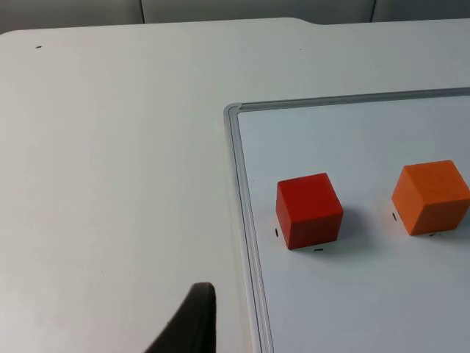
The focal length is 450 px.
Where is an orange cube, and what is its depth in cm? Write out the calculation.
Location: (431, 194)
Endpoints: (426, 163), (436, 232)
Apparent size = sqrt((436 - 426)**2 + (232 - 163)**2) = 70 px
Real size ~ 6.8 cm
Distance from the camera = focal length * real size / apparent size = 450 * 6.8 / 70 = 43.7 cm
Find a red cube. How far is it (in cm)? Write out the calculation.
Location: (309, 209)
Endpoints: (303, 177), (315, 244)
Apparent size = sqrt((315 - 303)**2 + (244 - 177)**2) = 68 px
Real size ~ 6.5 cm
Distance from the camera = focal length * real size / apparent size = 450 * 6.5 / 68 = 43.0 cm
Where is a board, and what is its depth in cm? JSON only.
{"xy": [385, 290], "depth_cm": 40.8}
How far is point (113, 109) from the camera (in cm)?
58.6
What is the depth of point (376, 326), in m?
0.387
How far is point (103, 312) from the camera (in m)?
0.401
